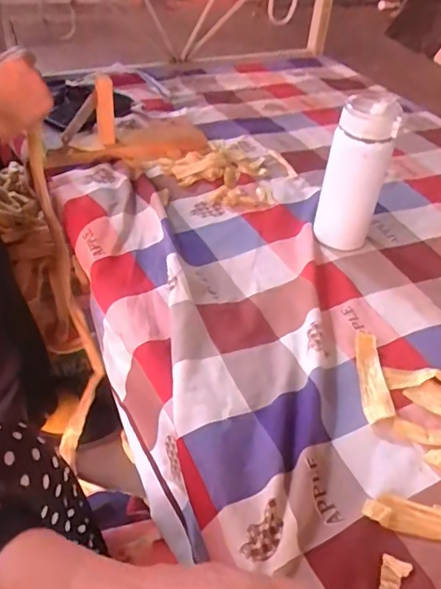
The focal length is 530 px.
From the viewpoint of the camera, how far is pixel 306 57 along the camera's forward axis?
1.231 metres

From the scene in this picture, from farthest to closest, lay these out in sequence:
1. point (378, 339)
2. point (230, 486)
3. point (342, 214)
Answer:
point (342, 214) → point (378, 339) → point (230, 486)

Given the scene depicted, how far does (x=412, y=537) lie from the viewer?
0.418 m

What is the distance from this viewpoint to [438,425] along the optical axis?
19.90 inches

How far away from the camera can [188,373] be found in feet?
1.711

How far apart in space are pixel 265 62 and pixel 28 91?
73.5 cm

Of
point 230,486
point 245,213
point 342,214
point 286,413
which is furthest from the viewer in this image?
point 245,213

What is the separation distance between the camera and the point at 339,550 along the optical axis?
412 mm

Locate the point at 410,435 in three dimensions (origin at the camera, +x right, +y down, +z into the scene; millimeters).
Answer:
(176, 130, 497)

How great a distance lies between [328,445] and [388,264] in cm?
30.1

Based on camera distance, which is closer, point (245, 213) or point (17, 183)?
point (245, 213)

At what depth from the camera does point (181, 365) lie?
0.527 metres

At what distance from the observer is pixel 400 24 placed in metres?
2.330

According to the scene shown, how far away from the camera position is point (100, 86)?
28.73 inches

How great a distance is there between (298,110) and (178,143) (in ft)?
0.941

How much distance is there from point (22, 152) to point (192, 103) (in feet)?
1.090

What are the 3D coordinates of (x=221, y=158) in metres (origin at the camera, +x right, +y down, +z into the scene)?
(0.001, -0.217, 0.841)

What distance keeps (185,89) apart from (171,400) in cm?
77.1

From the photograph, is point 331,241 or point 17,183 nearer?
point 331,241

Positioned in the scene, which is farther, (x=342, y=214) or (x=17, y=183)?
(x=17, y=183)

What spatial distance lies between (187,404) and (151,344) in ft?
0.326

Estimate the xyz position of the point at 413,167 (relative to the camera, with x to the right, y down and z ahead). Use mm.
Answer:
(330, -217, 901)

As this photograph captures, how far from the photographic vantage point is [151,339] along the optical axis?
0.575 metres
